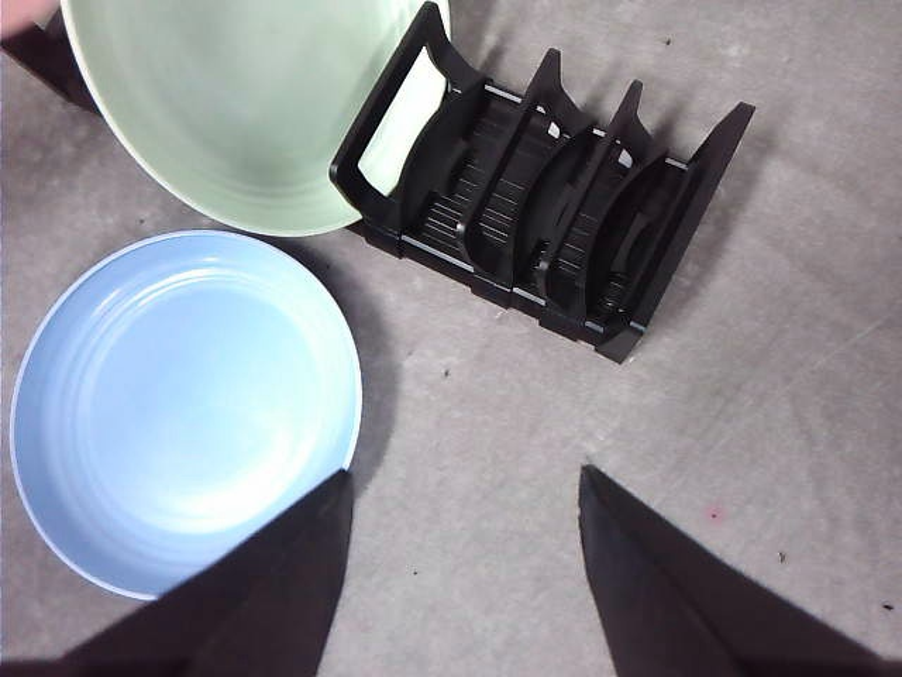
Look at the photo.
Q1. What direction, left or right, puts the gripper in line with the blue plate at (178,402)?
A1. left

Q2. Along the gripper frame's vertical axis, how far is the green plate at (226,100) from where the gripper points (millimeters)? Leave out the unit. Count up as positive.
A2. 67

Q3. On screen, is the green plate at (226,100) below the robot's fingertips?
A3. no

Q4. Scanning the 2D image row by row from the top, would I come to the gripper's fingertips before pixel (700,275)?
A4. no

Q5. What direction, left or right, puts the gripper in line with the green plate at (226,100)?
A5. left

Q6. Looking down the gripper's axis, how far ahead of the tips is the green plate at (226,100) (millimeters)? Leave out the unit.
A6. 234

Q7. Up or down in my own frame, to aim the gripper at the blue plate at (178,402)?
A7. down

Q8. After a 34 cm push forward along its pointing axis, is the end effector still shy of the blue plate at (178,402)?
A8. no

